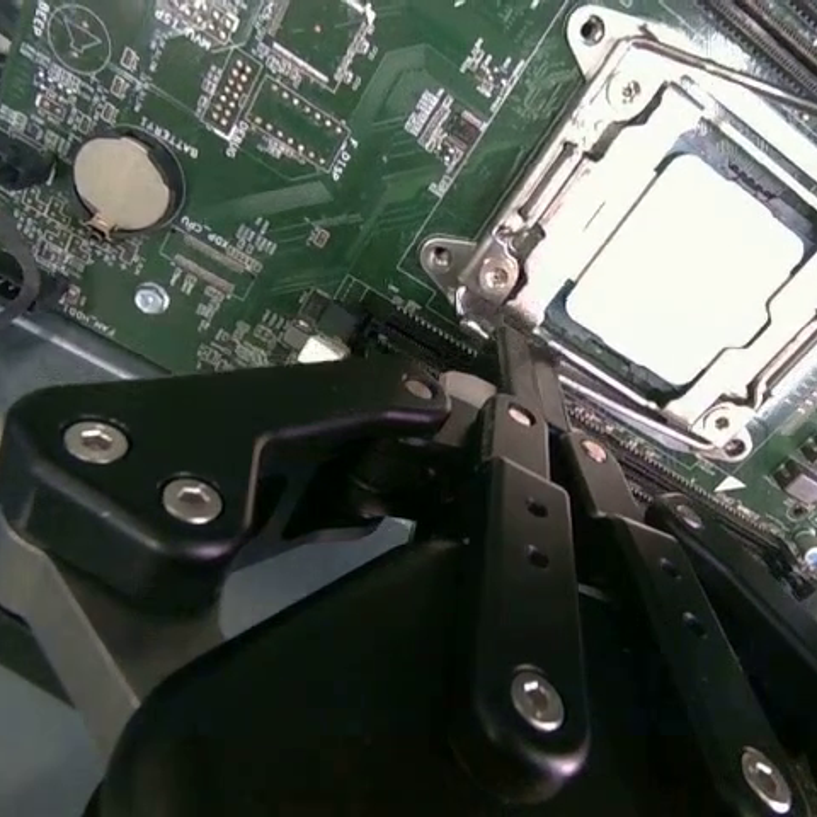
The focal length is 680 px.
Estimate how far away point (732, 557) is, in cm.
11.0
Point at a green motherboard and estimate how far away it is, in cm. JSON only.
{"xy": [334, 121], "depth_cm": 14.5}
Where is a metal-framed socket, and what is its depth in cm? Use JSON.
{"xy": [513, 230], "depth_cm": 15.2}
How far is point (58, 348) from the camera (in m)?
0.161
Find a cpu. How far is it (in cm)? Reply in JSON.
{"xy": [702, 273], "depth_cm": 15.4}
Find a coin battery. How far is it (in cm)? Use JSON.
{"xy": [118, 179], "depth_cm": 14.5}
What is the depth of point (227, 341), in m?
0.170
